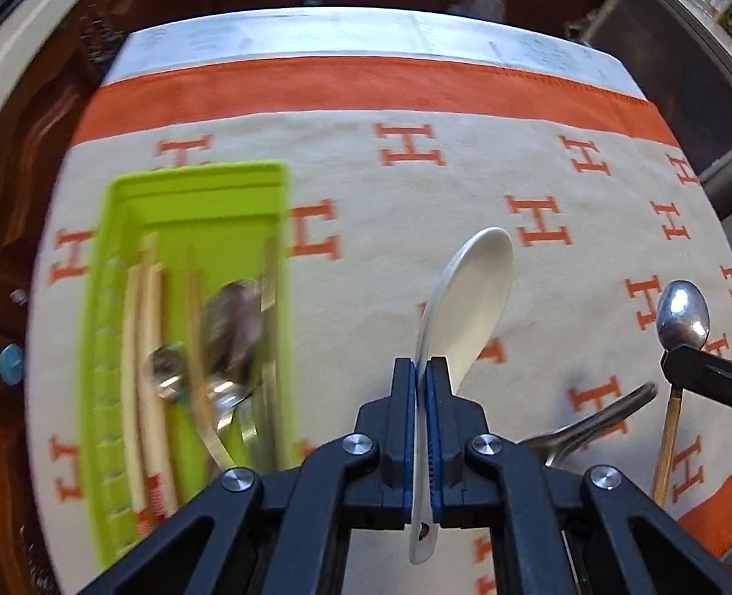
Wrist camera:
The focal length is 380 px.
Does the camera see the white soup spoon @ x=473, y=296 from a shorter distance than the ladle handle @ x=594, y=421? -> yes
